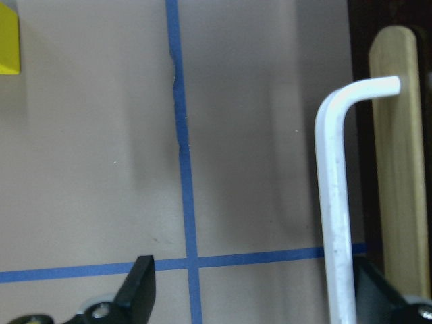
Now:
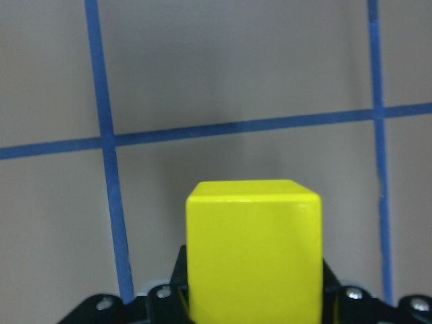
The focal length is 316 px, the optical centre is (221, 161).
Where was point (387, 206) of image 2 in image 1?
[188, 93]
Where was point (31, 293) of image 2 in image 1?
out of view
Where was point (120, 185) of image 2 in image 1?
out of view
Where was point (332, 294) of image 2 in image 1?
on the gripper
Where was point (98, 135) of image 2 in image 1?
out of view
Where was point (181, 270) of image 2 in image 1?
on the gripper
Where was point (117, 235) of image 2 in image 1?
out of view
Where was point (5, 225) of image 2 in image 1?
out of view
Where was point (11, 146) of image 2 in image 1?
out of view
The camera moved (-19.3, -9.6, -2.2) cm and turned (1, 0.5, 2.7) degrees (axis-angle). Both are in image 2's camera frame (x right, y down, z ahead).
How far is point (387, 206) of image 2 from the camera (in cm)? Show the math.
In image 1: (188, 93)
Lens distortion: small
Corrected for the turn = (188, 93) rotated by (-1, -0.5, -2.7) degrees = (182, 100)
Parallax in x = 182 - 387 = -205 px
Pixels from centre = 182 - 221 = -39 px
Depth = (focal length × move right - pixels from centre × move ahead) / parallax = (316 × (-19.3) - (-39) × (-2.2)) / (-205) = (-6098.8 - 85.8) / (-205) = -6184.6 / (-205) = 30.2 cm
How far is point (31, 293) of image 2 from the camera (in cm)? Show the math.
In image 1: out of view, so can't triangulate
Estimated depth ≈ 27.1 cm
